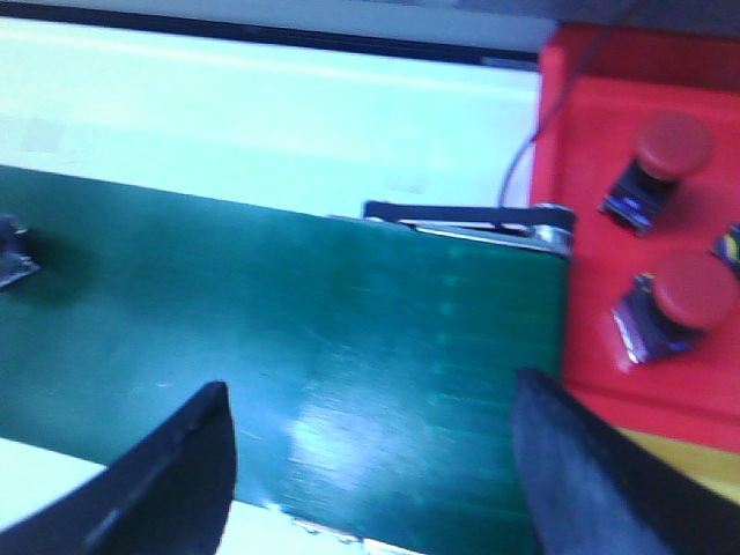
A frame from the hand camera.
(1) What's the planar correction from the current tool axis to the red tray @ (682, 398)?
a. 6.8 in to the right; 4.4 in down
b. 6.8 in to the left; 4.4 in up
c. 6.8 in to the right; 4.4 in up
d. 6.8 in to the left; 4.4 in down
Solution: a. 6.8 in to the right; 4.4 in down
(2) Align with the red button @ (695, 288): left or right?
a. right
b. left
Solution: a. right
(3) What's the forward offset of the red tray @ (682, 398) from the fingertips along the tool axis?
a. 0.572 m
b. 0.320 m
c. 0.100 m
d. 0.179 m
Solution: d. 0.179 m
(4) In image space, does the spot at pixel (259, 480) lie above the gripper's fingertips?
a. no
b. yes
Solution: a. no
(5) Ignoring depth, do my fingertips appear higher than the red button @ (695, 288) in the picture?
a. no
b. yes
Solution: a. no
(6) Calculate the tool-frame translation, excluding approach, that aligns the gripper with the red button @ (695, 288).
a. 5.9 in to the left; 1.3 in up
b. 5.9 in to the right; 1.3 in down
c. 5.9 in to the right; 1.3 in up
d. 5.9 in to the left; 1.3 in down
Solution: b. 5.9 in to the right; 1.3 in down
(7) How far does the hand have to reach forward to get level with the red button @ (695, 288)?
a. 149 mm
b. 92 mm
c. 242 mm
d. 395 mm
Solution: a. 149 mm
